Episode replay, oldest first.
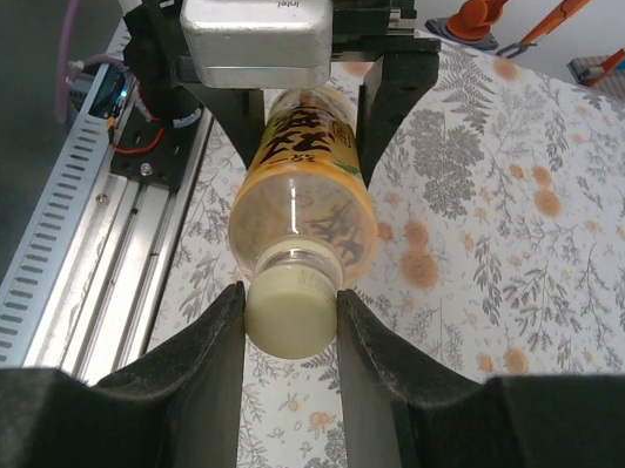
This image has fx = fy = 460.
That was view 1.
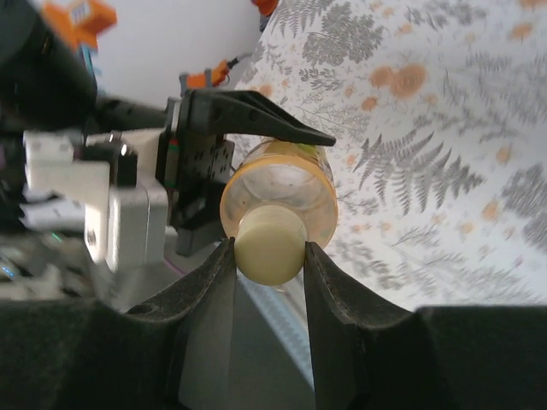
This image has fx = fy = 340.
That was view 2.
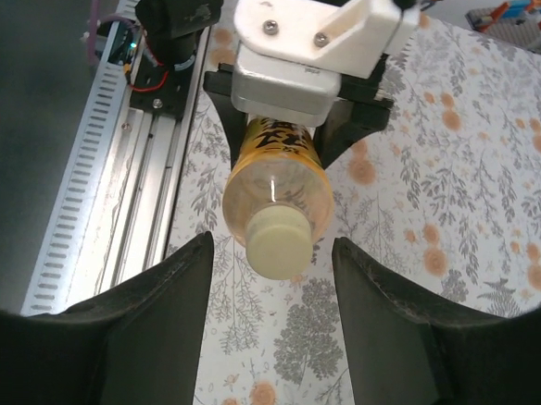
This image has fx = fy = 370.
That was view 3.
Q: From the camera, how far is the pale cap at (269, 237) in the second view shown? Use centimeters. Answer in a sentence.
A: Relative to the camera, the pale cap at (269, 237) in the second view shown sits at a depth of 13.9 centimeters.
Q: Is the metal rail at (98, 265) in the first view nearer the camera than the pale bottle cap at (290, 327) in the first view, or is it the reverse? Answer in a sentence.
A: When the metal rail at (98, 265) in the first view and the pale bottle cap at (290, 327) in the first view are compared by distance to the camera, the closer is the pale bottle cap.
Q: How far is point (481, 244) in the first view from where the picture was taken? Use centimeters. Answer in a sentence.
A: Measured from the camera, point (481, 244) in the first view is 54.7 centimeters away.
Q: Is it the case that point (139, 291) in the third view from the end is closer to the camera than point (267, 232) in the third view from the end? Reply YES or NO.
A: NO
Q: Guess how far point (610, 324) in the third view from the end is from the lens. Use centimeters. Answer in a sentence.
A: Point (610, 324) in the third view from the end is at a depth of 55.3 centimeters.
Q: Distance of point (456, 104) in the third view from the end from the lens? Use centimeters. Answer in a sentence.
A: Along the camera's viewing axis, point (456, 104) in the third view from the end is 62.7 centimeters out.
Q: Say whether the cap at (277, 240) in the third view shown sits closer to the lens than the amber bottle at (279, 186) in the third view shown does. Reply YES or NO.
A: YES
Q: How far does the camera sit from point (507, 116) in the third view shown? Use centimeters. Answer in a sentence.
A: The picture puts point (507, 116) in the third view shown at a depth of 67.3 centimeters.
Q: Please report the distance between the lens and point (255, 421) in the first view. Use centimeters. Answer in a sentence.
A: The range from the camera to point (255, 421) in the first view is 40.4 centimeters.
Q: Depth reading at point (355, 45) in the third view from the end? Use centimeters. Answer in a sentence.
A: Relative to the camera, point (355, 45) in the third view from the end sits at a depth of 18.2 centimeters.
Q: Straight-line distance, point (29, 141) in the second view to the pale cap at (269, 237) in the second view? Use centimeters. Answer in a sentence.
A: The distance separating point (29, 141) in the second view and the pale cap at (269, 237) in the second view is roughly 9.9 centimeters.
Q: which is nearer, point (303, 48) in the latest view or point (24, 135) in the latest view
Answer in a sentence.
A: Point (303, 48) in the latest view and point (24, 135) in the latest view differ in depth, and the closer of them is point (303, 48) in the latest view.
